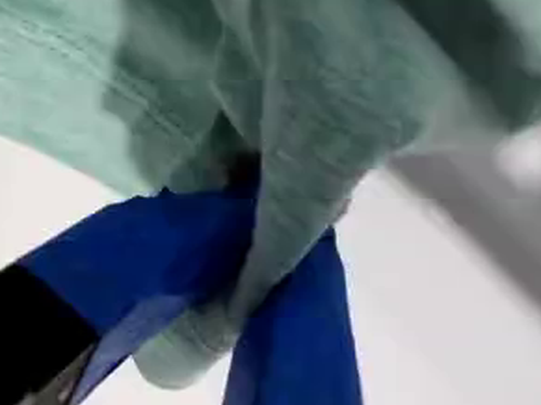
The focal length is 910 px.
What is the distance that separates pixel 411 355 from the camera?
20.7 centimetres

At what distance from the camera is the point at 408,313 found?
0.20 meters

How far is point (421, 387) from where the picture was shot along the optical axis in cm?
21.1

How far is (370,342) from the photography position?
0.21m

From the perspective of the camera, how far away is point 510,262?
183 mm

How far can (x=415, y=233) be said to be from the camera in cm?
19.0

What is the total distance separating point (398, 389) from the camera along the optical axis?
8.42 inches

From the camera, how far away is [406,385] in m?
0.21
